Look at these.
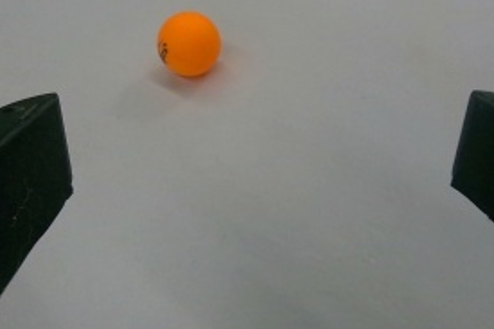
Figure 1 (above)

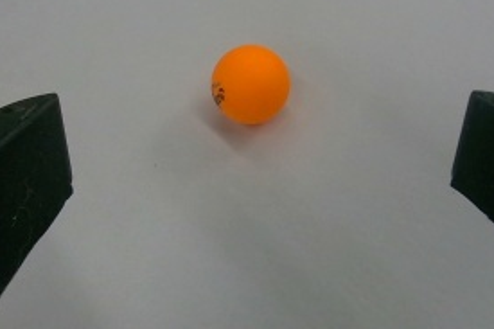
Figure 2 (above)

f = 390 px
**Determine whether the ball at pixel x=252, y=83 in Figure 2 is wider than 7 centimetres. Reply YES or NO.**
NO.

